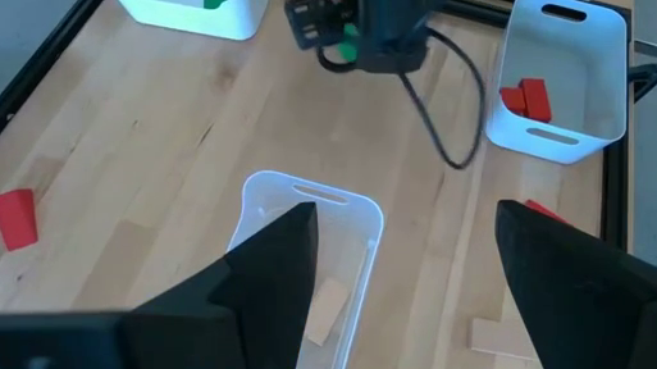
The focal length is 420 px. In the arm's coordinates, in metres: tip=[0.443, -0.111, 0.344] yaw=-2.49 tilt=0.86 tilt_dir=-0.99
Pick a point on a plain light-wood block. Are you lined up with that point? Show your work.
Plain light-wood block: at (331, 297)
Going straight down, the gripper lands at: (354, 337)
Error right in the picture ≈ -0.024 m
Error up in the picture ≈ 0.037 m
Picture right, in the arm's axes = (cos(yaw), sin(yaw)) = (cos(-2.49), sin(-2.49)) = (-0.795, -0.606)
Picture up, in the arm's axes = (-sin(yaw), cos(yaw)) = (0.606, -0.795)
Move = error right * picture right + error up * picture up = -0.024 * (-0.795, -0.606) + 0.037 * (0.606, -0.795) = (0.042, -0.015) m
New position = tip + move = (0.443, -0.111) + (0.042, -0.015) = (0.485, -0.126) m
Distance to move = sqrt(0.042^2 + (-0.015)^2) = 0.045 m
Lined up (within 0.02 m)? 0.045 >= 0.02, so no
